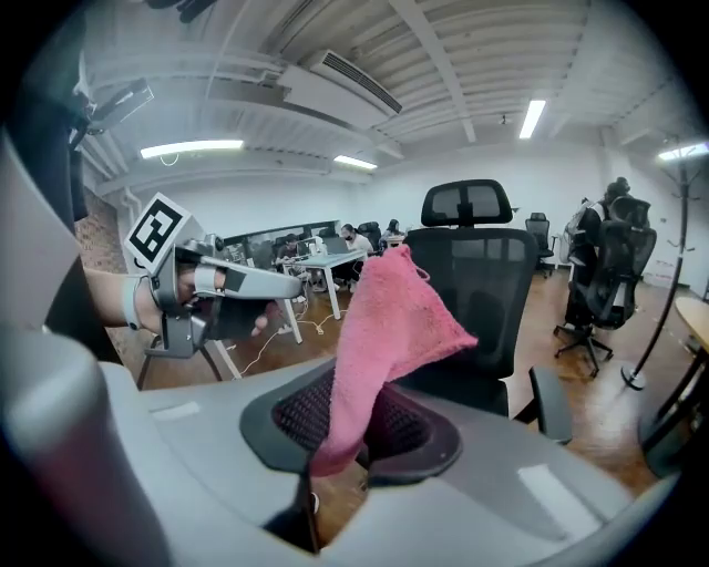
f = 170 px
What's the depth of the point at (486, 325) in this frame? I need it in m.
0.46 metres
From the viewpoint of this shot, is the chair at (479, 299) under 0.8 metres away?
Yes
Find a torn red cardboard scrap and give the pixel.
I can't answer that: there isn't a torn red cardboard scrap in the photo.
